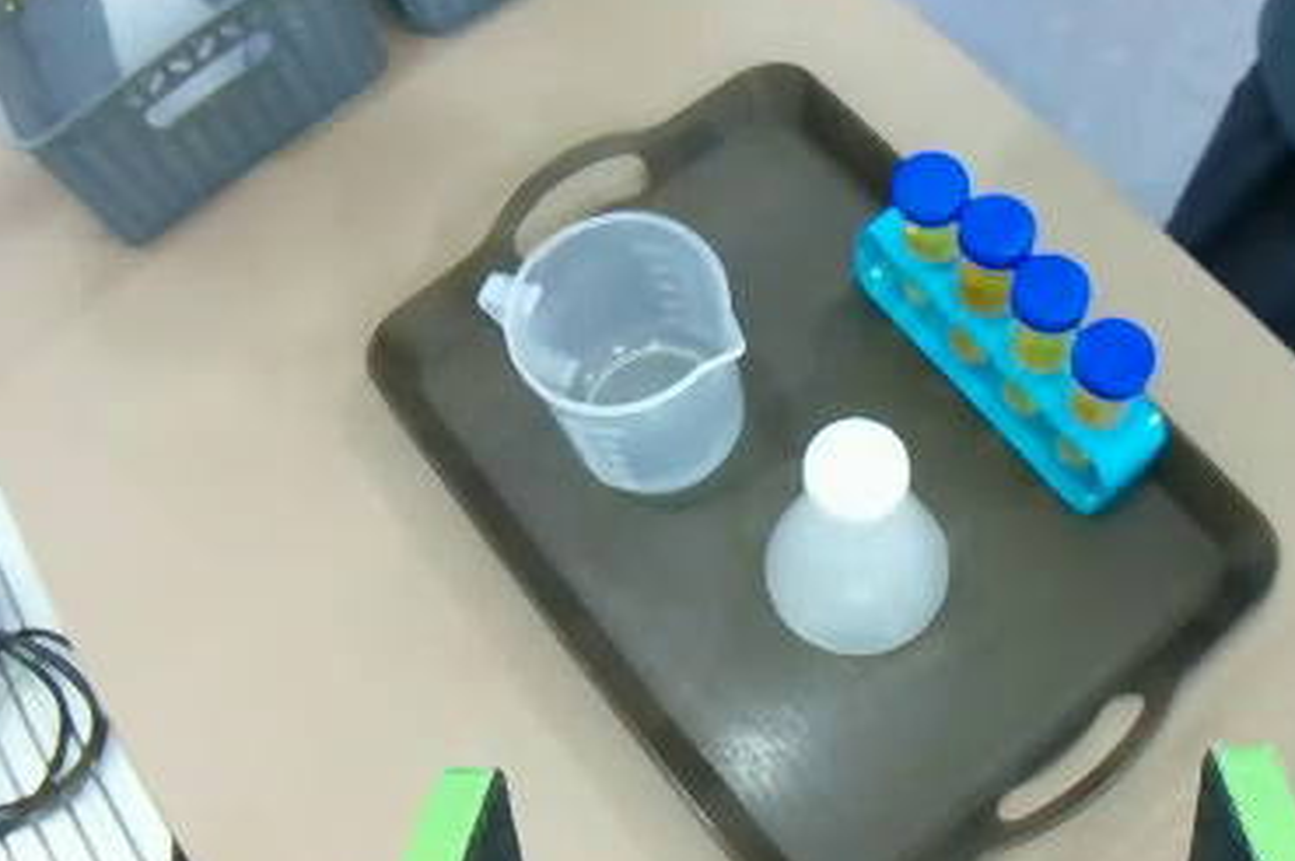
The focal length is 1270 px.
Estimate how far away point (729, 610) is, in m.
0.589
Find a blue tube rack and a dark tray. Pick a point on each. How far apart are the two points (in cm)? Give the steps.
Blue tube rack: at (1090, 463), depth ~ 56.1 cm
Dark tray: at (855, 778), depth ~ 55.7 cm
Gap across the image ~ 17.6 cm
Depth gap = 56.1 - 55.7 = 0.4 cm
Distance = sqrt(gap across the image**2 + depth gap**2) = sqrt(17.6**2 + 0.4**2) = 17.6 cm
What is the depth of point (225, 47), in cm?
61.5
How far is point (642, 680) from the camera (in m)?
0.576
